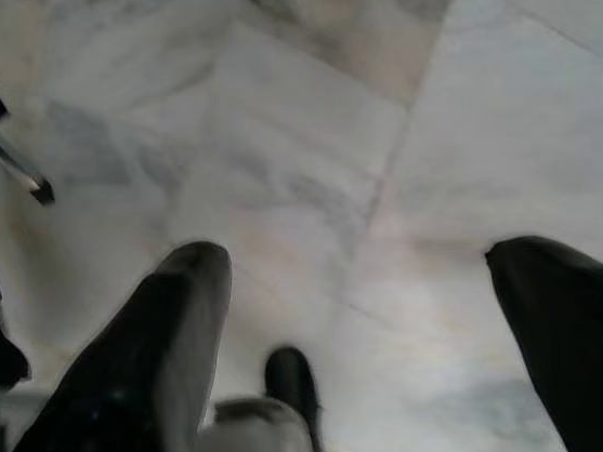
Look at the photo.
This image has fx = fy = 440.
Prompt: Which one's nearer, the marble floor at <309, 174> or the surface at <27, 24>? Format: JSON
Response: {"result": "marble floor at <309, 174>"}

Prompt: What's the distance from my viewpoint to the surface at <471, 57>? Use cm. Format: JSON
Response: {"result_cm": 60.7}

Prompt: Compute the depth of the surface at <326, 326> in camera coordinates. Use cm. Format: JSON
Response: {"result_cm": 62.5}

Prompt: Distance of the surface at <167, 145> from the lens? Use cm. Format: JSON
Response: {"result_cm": 63.7}

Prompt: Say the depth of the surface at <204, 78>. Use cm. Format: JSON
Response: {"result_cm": 63.9}

